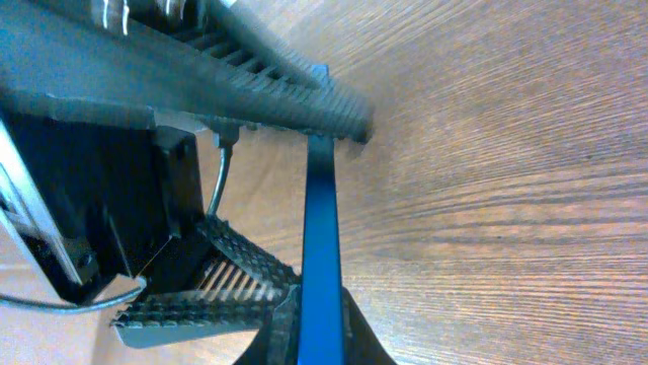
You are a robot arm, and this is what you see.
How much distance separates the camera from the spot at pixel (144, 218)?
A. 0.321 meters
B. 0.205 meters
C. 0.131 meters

C

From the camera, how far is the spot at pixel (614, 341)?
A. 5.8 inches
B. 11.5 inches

A

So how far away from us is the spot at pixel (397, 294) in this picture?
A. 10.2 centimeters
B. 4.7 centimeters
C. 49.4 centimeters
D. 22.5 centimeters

D

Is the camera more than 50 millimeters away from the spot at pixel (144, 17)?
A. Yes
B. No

A

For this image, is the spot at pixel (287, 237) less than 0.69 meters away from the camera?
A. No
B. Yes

B

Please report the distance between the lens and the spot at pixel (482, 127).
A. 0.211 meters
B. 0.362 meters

A

